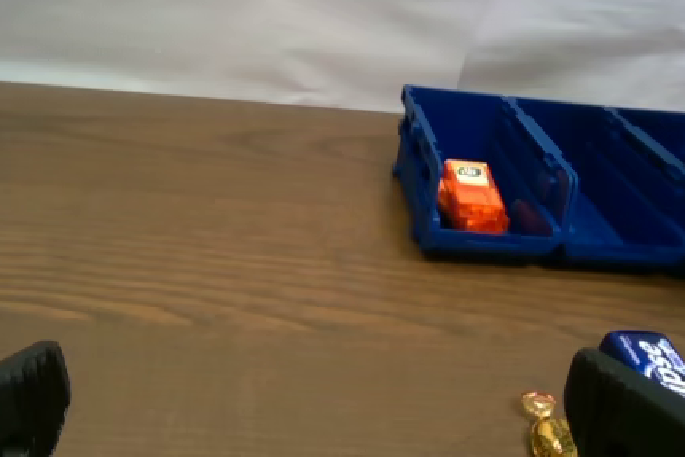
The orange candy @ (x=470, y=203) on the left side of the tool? Nope.
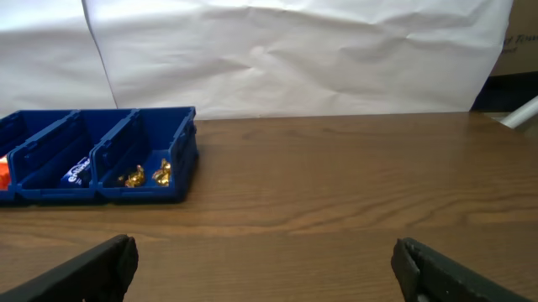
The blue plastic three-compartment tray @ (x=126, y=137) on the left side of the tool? Yep.
